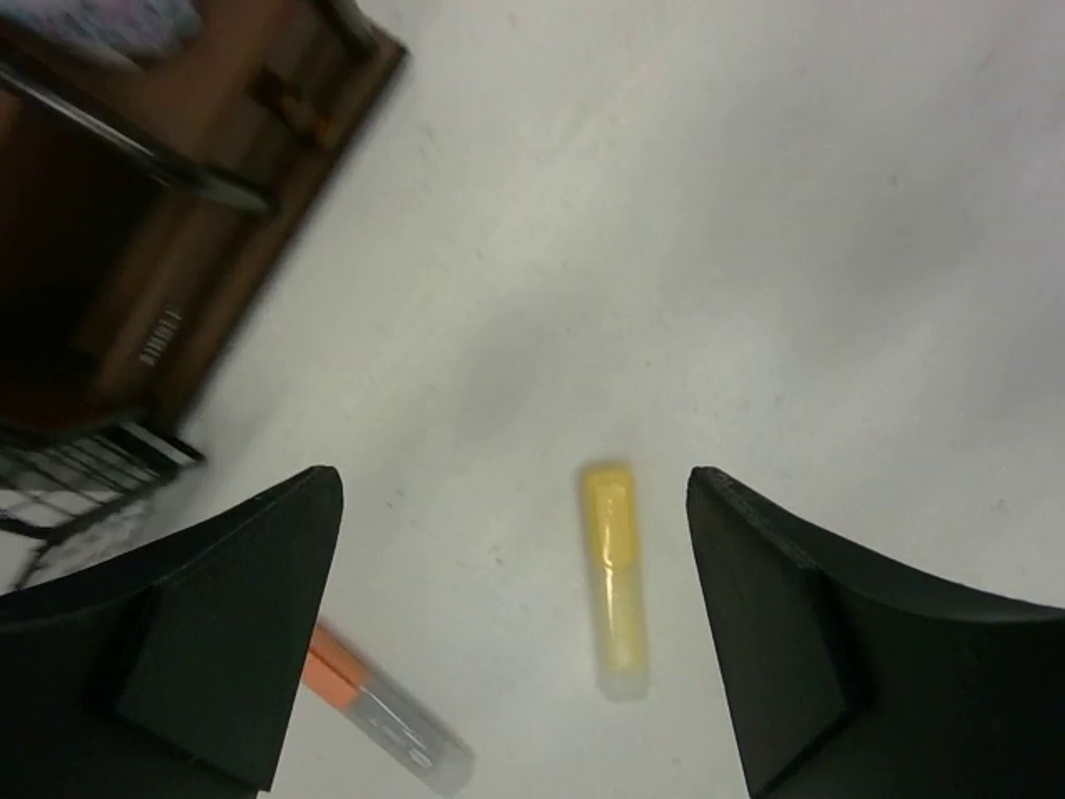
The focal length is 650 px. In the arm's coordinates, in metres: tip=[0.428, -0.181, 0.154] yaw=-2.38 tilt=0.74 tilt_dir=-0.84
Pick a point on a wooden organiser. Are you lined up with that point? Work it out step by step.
Wooden organiser: at (130, 275)
Spot straight below the gripper: (516, 394)
Offset right in the picture: about -0.157 m
Offset up in the picture: about 0.054 m
Picture right, in the arm's axes = (cos(yaw), sin(yaw)) = (cos(-2.38), sin(-2.38)) = (-0.724, -0.690)
Picture up, in the arm's axes = (-sin(yaw), cos(yaw)) = (0.690, -0.724)
Move = offset right * picture right + offset up * picture up = -0.157 * (-0.724, -0.690) + 0.054 * (0.690, -0.724) = (0.151, 0.069) m
Target = tip + move = (0.428, -0.181) + (0.151, 0.069) = (0.579, -0.112) m
Distance to move = sqrt(0.151^2 + 0.069^2) = 0.166 m
Lined up (within 0.02 m)? 0.166 >= 0.02, so no
